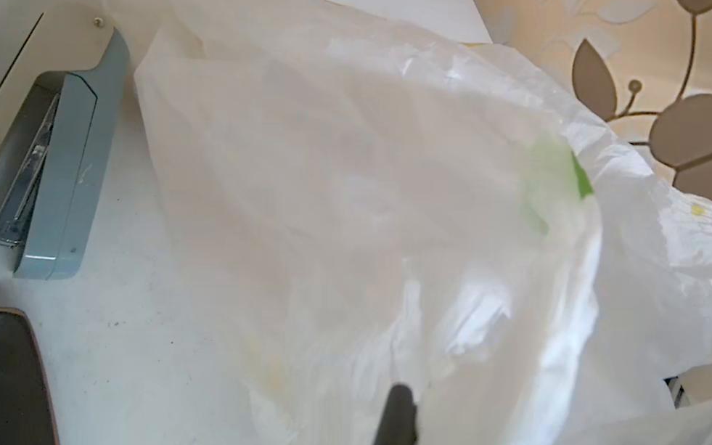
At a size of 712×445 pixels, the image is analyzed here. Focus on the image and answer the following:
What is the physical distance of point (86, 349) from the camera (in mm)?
307

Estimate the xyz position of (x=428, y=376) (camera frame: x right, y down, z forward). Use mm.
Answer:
(19, 35, 128)

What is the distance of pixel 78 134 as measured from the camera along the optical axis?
29.6cm

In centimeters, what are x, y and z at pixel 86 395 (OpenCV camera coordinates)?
(-14.2, 8.3, 30.3)

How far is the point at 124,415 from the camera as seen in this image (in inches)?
12.19

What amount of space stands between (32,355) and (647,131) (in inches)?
25.71

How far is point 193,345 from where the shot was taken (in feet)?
1.108

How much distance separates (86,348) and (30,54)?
15.6 cm

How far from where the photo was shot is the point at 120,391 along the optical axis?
31.2cm

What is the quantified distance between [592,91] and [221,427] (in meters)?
0.581

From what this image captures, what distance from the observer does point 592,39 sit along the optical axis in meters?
0.605

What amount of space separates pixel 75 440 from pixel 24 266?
0.089 meters

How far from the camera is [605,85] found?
2.011ft

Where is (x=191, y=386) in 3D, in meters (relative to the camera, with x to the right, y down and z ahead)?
(-0.097, 0.089, 0.332)

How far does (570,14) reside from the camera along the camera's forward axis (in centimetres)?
61.6

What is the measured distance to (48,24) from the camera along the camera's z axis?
0.296m
